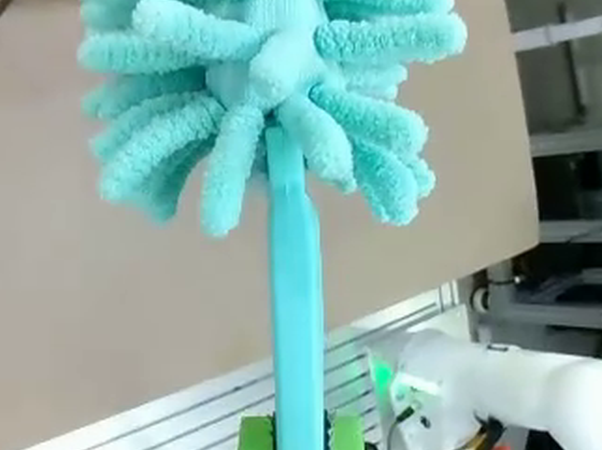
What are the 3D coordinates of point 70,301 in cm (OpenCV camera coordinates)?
(-21.2, 6.9, 59.7)

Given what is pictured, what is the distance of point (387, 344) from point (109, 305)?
53.7 cm

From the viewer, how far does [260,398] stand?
89.8 cm

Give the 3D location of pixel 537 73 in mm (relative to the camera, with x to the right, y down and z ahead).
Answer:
(1014, -655, 2746)

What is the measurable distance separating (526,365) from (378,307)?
253 millimetres

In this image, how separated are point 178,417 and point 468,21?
2.278 feet

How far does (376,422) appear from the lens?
1021mm

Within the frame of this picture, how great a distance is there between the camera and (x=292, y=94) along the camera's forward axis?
124mm

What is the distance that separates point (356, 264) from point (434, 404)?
0.32 m

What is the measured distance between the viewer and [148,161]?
130mm

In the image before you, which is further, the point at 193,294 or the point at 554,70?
the point at 554,70

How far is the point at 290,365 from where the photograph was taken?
0.403ft

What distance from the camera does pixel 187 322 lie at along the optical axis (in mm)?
673

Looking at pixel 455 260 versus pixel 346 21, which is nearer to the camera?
pixel 346 21

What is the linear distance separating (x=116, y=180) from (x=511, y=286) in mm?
2299

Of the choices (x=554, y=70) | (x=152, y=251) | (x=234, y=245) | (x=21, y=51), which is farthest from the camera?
(x=554, y=70)

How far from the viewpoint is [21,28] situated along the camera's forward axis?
56.8 cm

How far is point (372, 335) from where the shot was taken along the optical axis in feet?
3.36

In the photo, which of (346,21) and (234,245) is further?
(234,245)

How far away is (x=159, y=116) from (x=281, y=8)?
0.03 m

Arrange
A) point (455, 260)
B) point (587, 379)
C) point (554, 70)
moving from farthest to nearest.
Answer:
point (554, 70) → point (455, 260) → point (587, 379)

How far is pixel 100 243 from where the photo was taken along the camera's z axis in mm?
616

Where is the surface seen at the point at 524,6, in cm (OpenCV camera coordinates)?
(99.7, -97.9, 281.1)
